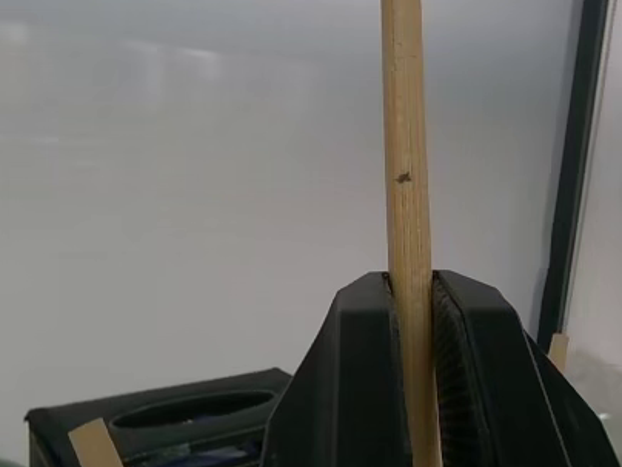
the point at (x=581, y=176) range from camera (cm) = 88.3
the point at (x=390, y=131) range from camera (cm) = 9.7
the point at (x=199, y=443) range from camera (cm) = 38.8
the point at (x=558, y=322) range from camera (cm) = 90.3
